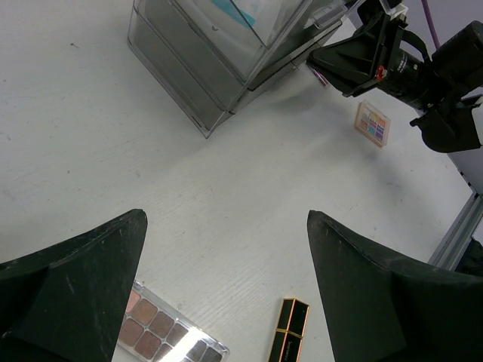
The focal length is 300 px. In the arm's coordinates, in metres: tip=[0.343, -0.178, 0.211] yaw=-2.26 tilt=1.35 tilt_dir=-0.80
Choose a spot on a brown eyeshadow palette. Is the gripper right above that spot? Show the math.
Brown eyeshadow palette: pixel (167, 332)
Where the gripper would land: (152, 271)
Gap right in the image ≈ 0.022 m
Gap up in the image ≈ -0.056 m
Image right, in the arm's axes = (cos(yaw), sin(yaw)) = (cos(-2.26), sin(-2.26)) = (-0.636, -0.772)
Image up, in the arm's axes = (-sin(yaw), cos(yaw)) = (0.772, -0.636)
Move = gap right × image right + gap up × image up = 0.022 × (-0.636, -0.772) + (-0.056) × (0.772, -0.636) = (-0.057, 0.019) m
New position = tip + move = (0.343, -0.178) + (-0.057, 0.019) = (0.286, -0.159) m
Length of the move = √((-0.057)² + 0.019²) = 0.060 m
Lined up (within 0.02 m)? 0.060 ≥ 0.02, so no
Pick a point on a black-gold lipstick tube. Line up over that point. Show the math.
Black-gold lipstick tube: pixel (290, 329)
Where the gripper would land: (152, 271)
Gap right in the image ≈ 0.155 m
Gap up in the image ≈ -0.053 m
Image right, in the arm's axes = (cos(yaw), sin(yaw)) = (cos(-2.26), sin(-2.26)) = (-0.636, -0.772)
Image up, in the arm's axes = (-sin(yaw), cos(yaw)) = (0.772, -0.636)
Move = gap right × image right + gap up × image up = 0.155 × (-0.636, -0.772) + (-0.053) × (0.772, -0.636) = (-0.139, -0.086) m
New position = tip + move = (0.343, -0.178) + (-0.139, -0.086) = (0.204, -0.264) m
Length of the move = √((-0.139)² + (-0.086)²) = 0.163 m
Lined up before moving (within 0.02 m)? 0.163 ≥ 0.02, so no
